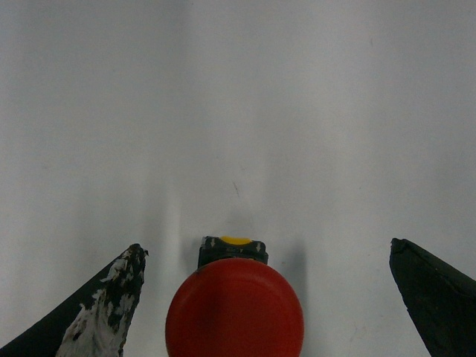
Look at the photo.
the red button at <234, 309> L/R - Left.
